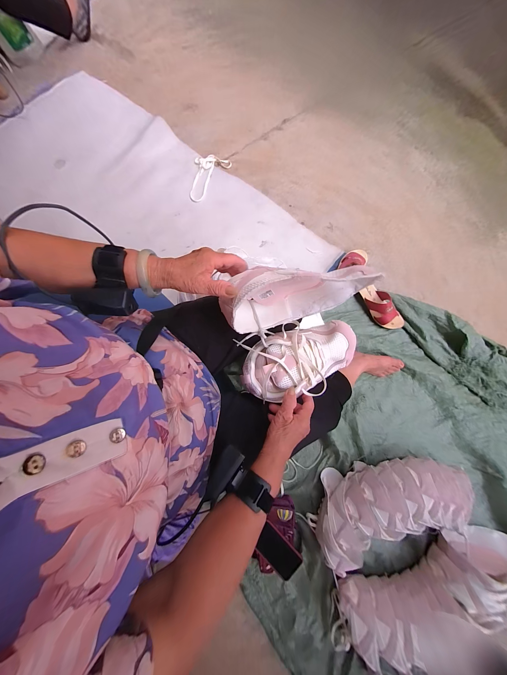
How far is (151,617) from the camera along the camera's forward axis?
21.0cm

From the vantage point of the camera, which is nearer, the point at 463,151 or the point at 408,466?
the point at 408,466

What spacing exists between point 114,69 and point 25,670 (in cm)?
182.6

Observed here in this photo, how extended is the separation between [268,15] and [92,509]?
205.8 centimetres

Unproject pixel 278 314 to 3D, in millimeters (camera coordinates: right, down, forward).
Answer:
(48, -45, 410)

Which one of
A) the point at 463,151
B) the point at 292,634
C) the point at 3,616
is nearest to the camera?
the point at 3,616

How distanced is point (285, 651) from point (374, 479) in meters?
0.591

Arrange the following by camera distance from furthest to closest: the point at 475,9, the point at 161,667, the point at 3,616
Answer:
1. the point at 475,9
2. the point at 161,667
3. the point at 3,616

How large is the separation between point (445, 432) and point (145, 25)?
228.8 centimetres

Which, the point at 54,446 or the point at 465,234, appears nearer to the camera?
the point at 54,446

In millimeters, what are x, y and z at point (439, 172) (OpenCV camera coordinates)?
(830, -739, 957)

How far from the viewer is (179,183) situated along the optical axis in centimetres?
92.7

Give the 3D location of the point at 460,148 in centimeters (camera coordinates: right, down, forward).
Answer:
(94.1, -86.1, 97.4)

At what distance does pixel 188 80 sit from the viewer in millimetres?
1026

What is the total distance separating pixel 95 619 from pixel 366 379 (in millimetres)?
804

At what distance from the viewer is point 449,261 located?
2.798 ft

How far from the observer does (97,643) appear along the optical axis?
148 mm

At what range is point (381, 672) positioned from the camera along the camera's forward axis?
55.4 cm

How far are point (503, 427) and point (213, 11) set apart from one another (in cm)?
231.5

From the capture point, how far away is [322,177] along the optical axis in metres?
0.923

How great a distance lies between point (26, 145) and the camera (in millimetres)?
962

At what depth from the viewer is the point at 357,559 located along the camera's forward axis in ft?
1.918

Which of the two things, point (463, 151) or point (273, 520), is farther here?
point (463, 151)
